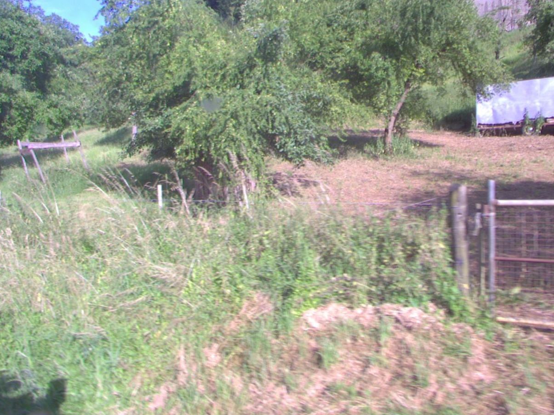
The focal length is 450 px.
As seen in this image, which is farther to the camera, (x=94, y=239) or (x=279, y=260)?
(x=94, y=239)

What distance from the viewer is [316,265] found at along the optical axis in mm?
4912

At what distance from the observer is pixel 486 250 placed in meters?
6.74

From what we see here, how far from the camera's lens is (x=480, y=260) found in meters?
6.12

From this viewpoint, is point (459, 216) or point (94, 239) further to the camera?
point (459, 216)

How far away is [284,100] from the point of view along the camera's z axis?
30.6ft

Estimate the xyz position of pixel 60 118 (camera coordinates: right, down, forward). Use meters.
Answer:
(-10.64, -4.26, 23.44)

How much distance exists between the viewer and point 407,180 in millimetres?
13500

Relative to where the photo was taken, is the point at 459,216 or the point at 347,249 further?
the point at 459,216

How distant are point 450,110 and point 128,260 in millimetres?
21072

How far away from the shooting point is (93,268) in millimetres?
6528

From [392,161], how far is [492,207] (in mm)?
6887

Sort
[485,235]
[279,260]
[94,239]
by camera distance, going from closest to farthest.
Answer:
[279,260] → [94,239] → [485,235]

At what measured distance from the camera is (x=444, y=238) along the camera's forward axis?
761 centimetres

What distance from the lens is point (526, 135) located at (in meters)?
19.3

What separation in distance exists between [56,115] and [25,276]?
17.8 m

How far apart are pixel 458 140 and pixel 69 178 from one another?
16182 millimetres

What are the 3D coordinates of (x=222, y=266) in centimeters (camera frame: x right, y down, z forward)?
(-60, 64, 519)

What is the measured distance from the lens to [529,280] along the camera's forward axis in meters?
5.45

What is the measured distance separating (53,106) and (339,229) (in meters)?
21.7

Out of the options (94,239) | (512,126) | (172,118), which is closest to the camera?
(94,239)

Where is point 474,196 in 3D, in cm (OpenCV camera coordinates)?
(500, -26, 1097)

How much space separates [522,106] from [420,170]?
846 centimetres
